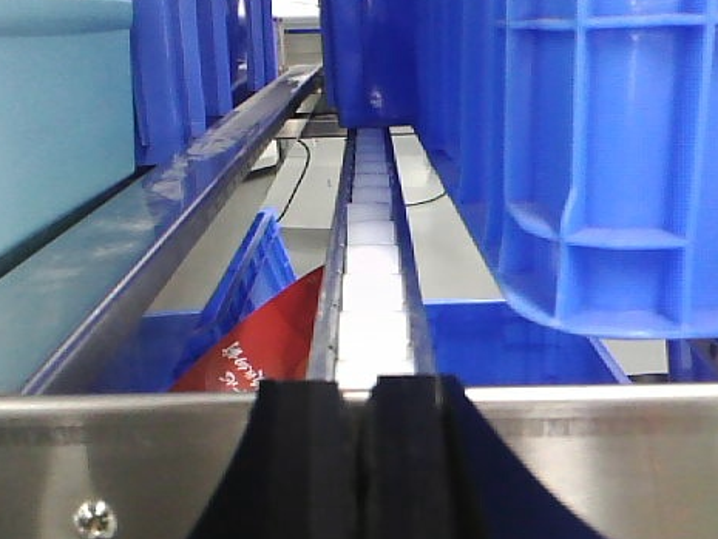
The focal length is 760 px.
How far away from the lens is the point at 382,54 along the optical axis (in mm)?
588

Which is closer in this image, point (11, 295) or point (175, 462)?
point (175, 462)

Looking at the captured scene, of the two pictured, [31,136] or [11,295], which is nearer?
[11,295]

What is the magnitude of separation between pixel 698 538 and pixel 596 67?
0.113m

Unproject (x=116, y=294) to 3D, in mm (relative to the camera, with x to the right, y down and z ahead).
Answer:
(-74, 7, 235)

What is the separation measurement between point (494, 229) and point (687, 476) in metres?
0.119

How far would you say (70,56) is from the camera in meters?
0.344

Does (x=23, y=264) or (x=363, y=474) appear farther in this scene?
(x=23, y=264)

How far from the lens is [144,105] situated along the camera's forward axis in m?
0.449

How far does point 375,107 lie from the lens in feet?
1.985

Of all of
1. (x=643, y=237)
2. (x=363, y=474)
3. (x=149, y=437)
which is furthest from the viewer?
(x=643, y=237)

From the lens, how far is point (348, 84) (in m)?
0.601

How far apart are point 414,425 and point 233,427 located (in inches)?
2.80

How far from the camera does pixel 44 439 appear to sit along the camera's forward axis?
0.160m

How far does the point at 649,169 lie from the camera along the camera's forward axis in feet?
0.658

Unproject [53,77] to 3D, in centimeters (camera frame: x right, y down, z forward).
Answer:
(-13.2, -8.3, 32.8)

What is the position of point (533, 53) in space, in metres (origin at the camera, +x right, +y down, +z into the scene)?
(0.051, -0.064, 0.223)

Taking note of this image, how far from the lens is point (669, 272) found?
0.205m

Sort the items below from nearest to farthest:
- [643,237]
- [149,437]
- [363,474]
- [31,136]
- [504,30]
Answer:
[363,474] < [149,437] < [643,237] < [504,30] < [31,136]

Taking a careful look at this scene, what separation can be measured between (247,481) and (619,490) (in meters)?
0.107

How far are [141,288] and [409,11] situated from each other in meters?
0.394

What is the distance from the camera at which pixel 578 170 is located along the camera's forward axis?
0.202 metres

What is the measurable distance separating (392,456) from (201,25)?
454 mm
